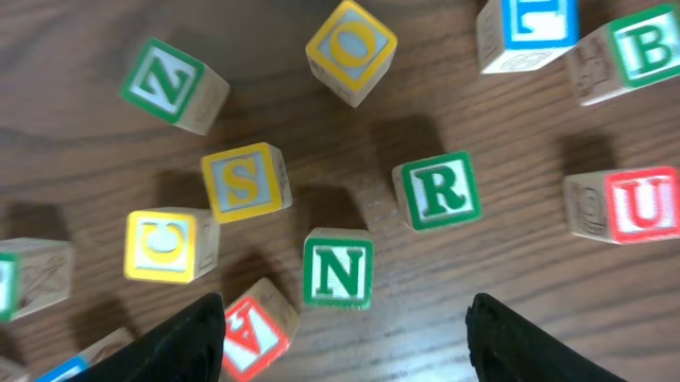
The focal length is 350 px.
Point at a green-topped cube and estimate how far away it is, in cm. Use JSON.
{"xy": [436, 184], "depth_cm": 14.6}
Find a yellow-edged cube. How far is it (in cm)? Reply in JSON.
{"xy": [244, 170], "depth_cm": 14.7}
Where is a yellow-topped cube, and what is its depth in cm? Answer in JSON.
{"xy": [353, 44], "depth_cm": 14.5}
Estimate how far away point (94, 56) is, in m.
0.178
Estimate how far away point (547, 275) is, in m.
0.175
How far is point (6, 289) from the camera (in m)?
0.149
